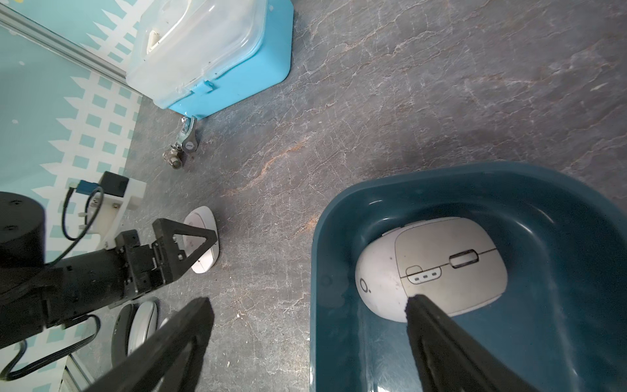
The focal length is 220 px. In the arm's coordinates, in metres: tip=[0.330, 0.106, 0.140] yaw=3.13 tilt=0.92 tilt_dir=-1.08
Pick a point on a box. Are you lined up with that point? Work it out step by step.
Box: at (543, 189)
Where the gripper would land if it went straight down: (374, 293)
Offset right in the picture ~ 0.102 m
Offset up in the picture ~ 0.056 m
Picture right, in the arm's axes = (cos(yaw), sin(yaw)) = (cos(3.13), sin(3.13)) = (-1.000, 0.012)
Picture up, in the arm's axes = (-sin(yaw), cos(yaw)) = (-0.012, -1.000)
Move = offset right * picture right + offset up * picture up = 0.102 * (-1.000, 0.012) + 0.056 * (-0.012, -1.000) = (-0.103, -0.055) m
New position = tip + move = (0.330, 0.106) + (-0.103, -0.055) = (0.227, 0.051) m
Length of the move = sqrt((-0.103)**2 + (-0.055)**2) = 0.117 m
Lined up (within 0.02 m)? 0.117 >= 0.02, so no
